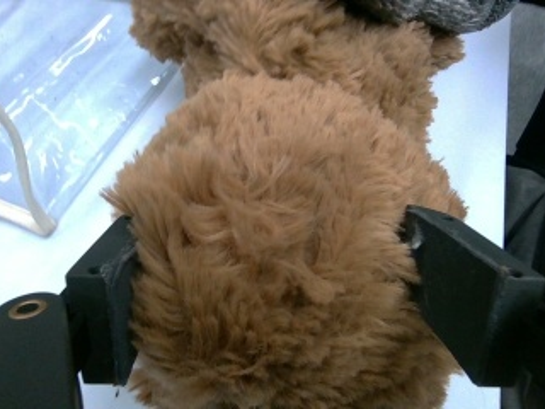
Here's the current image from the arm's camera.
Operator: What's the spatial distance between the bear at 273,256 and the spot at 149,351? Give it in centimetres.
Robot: About 3.4 cm
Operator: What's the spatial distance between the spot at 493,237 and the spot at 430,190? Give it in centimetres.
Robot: About 17.3 cm
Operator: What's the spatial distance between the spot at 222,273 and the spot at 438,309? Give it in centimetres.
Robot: About 4.8 cm
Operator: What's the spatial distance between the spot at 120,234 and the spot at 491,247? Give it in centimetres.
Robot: About 7.8 cm
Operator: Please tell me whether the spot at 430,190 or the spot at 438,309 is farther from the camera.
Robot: The spot at 430,190
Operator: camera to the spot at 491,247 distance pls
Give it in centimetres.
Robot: About 7.6 cm
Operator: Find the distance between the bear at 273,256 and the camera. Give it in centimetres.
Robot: About 8.1 cm
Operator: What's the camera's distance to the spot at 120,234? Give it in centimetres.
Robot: About 8.1 cm
